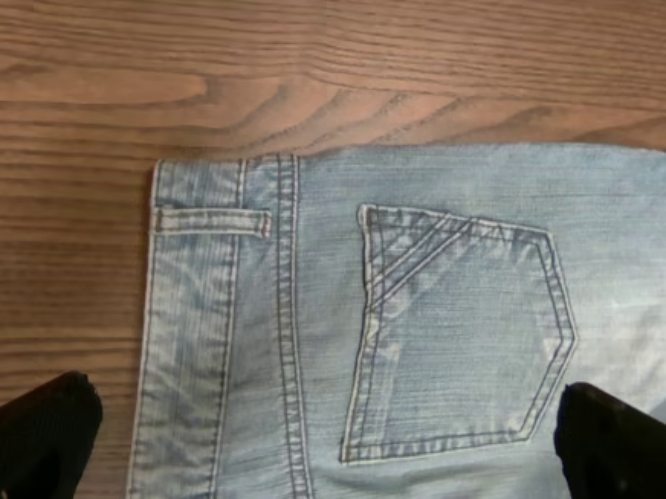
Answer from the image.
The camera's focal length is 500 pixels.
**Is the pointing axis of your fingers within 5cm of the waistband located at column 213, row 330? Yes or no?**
no

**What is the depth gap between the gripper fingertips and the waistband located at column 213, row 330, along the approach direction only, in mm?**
126

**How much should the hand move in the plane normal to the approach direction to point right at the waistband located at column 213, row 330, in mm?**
56 to the left, 82 down

